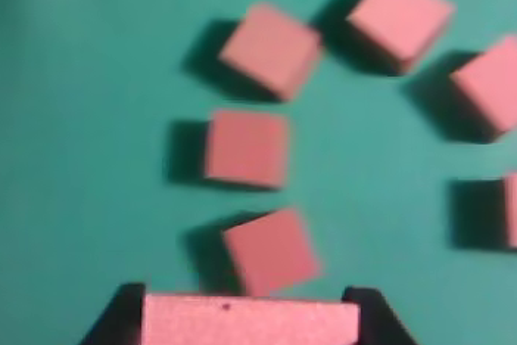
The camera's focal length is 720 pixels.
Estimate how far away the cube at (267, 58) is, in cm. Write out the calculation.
True size: about 3.4 cm
Opposite edges: (253, 80), (294, 20)
Size in the image = sqrt((294 - 253)^2 + (80 - 20)^2) = 73 px
Depth = focal length * true size / size in the image = 720 * 3.4 / 73 = 33.5 cm
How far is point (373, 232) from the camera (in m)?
0.322
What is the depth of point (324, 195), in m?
0.328
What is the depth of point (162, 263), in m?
0.331
